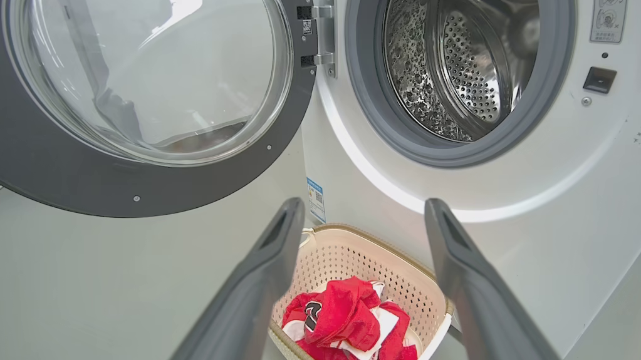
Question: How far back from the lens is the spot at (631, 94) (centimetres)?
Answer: Approx. 23.0 centimetres.

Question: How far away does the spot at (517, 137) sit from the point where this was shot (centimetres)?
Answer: Approx. 32.6 centimetres.

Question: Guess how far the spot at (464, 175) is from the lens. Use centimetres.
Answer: Approx. 39.2 centimetres.

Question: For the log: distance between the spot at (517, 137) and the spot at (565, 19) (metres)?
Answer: Approx. 0.118 metres.

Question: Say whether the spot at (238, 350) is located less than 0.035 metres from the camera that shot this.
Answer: No.

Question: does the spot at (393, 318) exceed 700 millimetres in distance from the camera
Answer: No.

